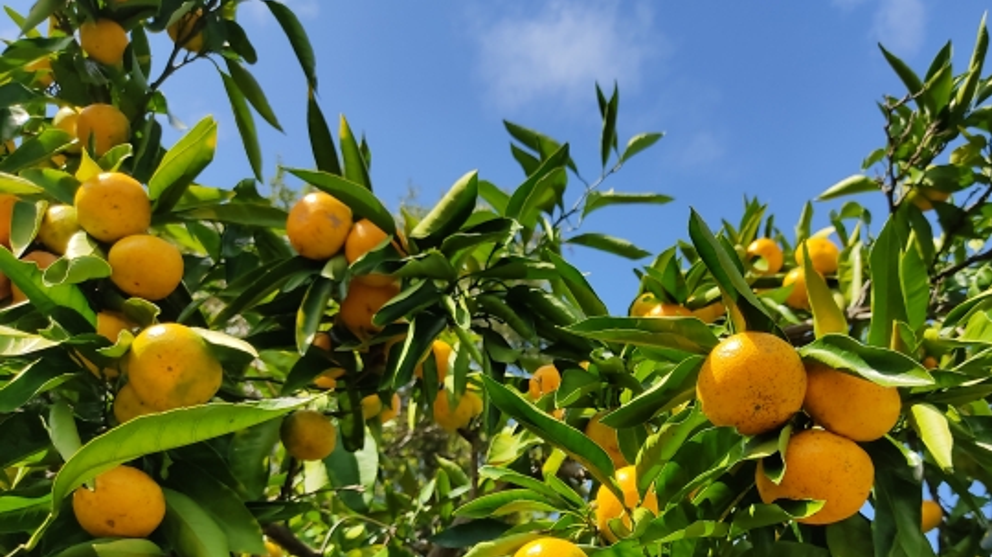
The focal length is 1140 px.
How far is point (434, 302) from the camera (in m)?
0.797
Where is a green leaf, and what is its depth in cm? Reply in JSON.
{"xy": [868, 361], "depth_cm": 55.0}
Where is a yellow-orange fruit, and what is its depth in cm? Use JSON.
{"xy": [822, 477], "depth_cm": 56.6}
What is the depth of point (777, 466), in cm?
57.6
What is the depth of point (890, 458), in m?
0.608
